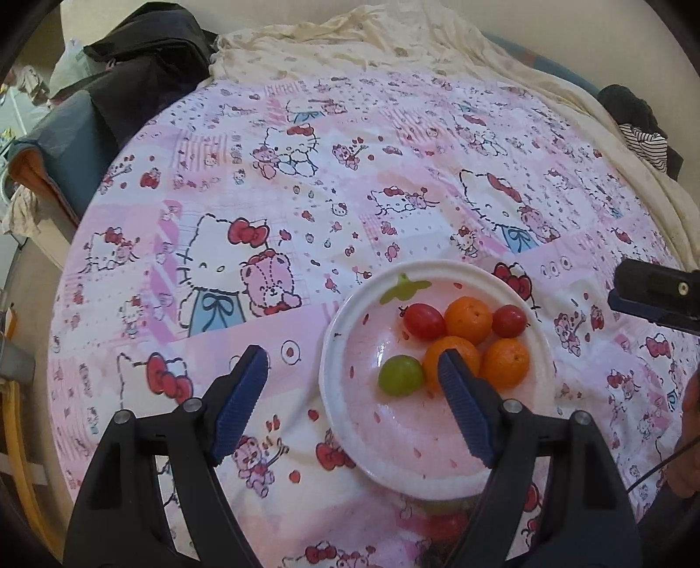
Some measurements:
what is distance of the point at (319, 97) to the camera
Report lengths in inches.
17.7 inches
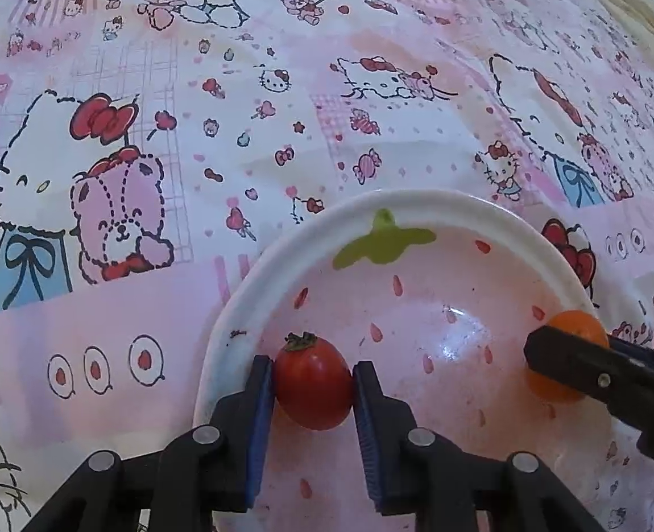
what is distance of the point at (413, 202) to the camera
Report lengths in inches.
6.0 inches
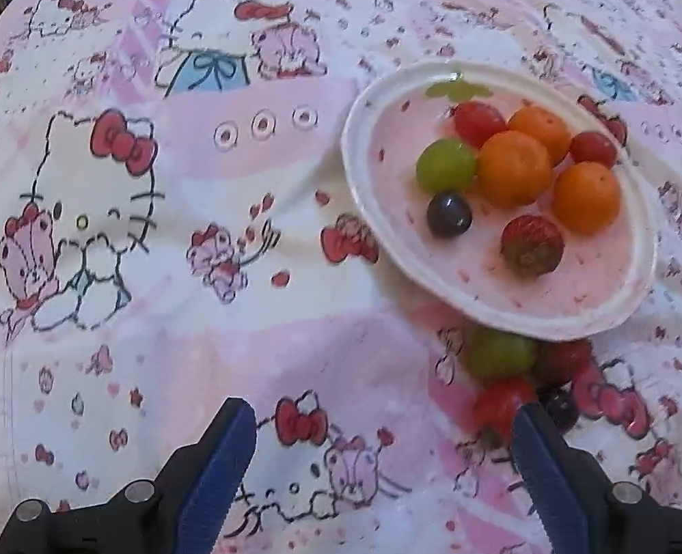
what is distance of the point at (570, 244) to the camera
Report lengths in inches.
8.9 inches
